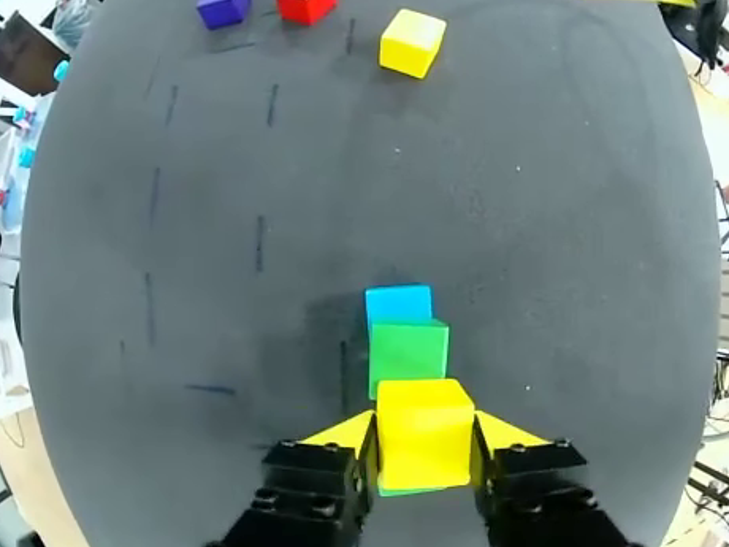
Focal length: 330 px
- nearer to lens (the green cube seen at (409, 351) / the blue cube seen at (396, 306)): The green cube.
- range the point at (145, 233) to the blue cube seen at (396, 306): 17.5cm.
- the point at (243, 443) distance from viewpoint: 18.3cm.
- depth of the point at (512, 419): 17.7cm.
